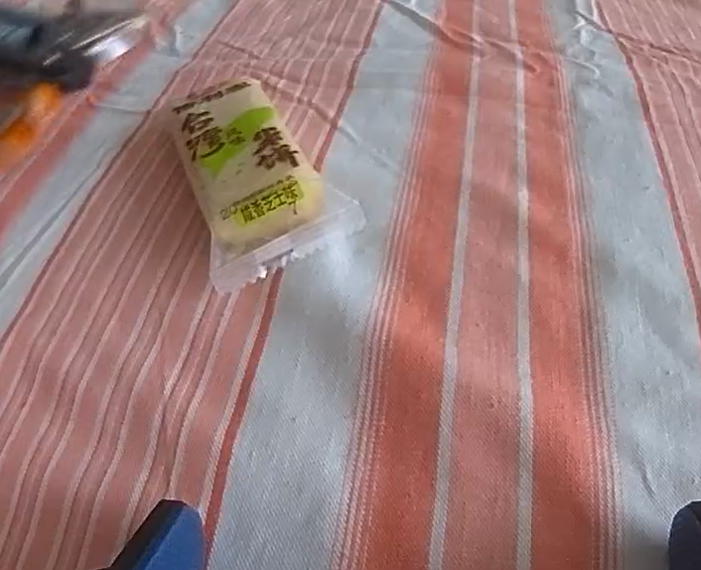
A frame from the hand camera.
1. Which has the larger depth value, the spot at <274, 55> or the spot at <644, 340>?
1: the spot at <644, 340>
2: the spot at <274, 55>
2
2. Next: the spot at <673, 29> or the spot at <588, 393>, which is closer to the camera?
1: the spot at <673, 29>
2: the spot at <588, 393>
2
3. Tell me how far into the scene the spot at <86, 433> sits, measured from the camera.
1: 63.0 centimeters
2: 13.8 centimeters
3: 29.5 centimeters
2
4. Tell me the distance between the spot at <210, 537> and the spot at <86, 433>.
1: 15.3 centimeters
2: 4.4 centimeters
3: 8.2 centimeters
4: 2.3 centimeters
2
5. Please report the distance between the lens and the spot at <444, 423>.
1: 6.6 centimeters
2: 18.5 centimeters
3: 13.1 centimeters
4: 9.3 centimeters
3
